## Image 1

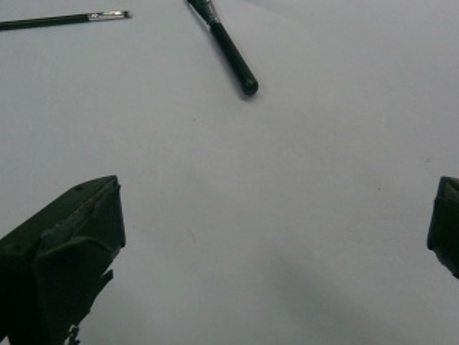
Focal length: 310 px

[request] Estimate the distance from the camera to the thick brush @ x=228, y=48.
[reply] 228 mm from the camera.
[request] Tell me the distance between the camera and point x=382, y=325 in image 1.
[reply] The camera is 138 mm from point x=382, y=325 in image 1.
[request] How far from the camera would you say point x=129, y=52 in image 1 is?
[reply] Point x=129, y=52 in image 1 sits about 249 mm away.
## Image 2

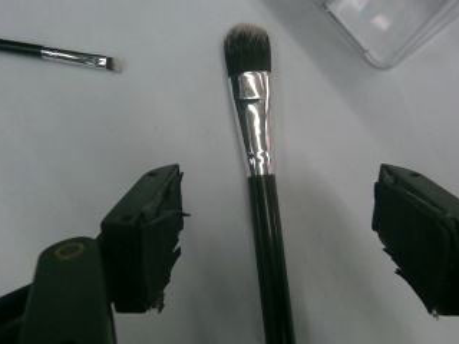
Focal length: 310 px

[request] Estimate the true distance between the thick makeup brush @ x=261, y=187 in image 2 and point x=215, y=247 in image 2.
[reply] They're about 34 mm apart.
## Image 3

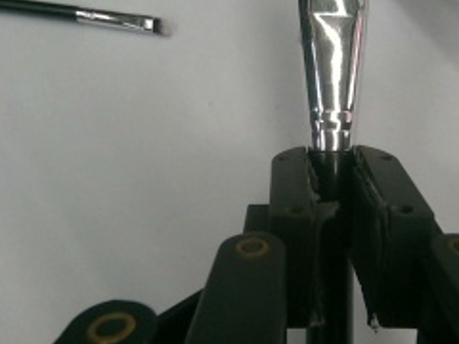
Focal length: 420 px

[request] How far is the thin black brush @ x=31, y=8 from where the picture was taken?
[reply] Looks like 173 mm.
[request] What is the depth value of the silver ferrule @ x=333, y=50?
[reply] Around 90 mm.
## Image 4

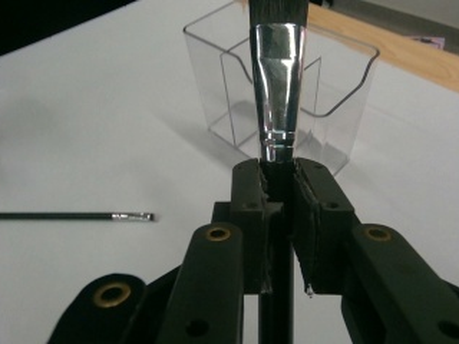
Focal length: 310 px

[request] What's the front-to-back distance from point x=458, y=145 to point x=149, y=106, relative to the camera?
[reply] 81 mm behind.
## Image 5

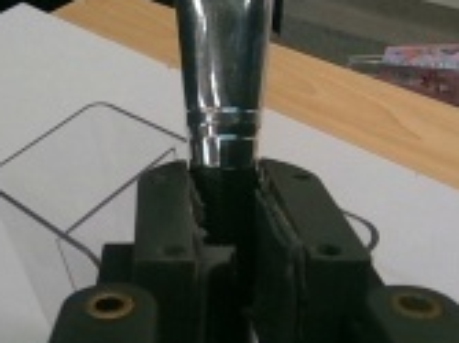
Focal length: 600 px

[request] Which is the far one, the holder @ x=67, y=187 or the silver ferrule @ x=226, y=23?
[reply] The holder is farther.
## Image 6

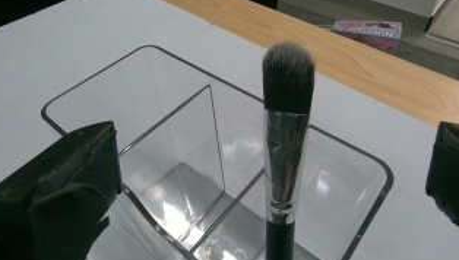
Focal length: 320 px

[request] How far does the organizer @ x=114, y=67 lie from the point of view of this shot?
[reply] Its depth is about 151 mm.
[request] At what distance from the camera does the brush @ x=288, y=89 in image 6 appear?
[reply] It's 110 mm away.
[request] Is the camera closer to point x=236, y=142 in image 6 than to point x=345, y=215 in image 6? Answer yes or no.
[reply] no
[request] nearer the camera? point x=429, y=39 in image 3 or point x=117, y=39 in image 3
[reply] Point x=429, y=39 in image 3 is the nearer one.
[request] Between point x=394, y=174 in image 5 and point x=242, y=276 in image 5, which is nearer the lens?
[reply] Going with point x=242, y=276 in image 5.
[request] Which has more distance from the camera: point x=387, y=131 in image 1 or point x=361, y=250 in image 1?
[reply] The farther one is point x=387, y=131 in image 1.
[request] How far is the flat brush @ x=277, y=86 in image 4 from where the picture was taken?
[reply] Around 91 mm.
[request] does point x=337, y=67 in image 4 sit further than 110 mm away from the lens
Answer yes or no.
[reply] yes
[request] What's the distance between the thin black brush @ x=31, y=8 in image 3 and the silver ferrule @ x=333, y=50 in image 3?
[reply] About 135 mm apart.
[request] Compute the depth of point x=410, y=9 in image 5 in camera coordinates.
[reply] About 1761 mm.
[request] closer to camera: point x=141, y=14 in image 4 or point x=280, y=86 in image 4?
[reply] Point x=280, y=86 in image 4, it seems.
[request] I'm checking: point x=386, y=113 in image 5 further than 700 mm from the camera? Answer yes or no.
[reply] no
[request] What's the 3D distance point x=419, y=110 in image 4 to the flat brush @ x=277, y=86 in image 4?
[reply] About 261 mm apart.
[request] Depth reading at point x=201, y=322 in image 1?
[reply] 146 mm from the camera.
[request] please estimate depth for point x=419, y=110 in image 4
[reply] Maybe 288 mm.
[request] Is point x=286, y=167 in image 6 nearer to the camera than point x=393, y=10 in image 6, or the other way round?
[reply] Point x=286, y=167 in image 6, it seems.
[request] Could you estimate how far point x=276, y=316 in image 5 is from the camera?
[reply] It's about 83 mm away.
